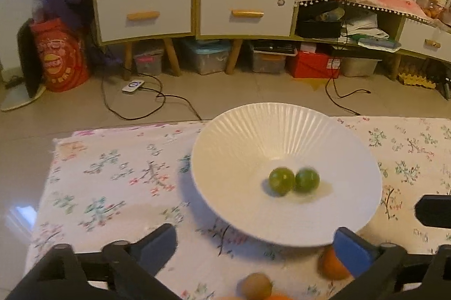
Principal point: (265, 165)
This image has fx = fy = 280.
> From the gripper camera's point of view, where exactly is the kiwi? Please answer with x, y, z in centimeters using the axes x right, y down, z forward.
0.1, 10.2, 21.5
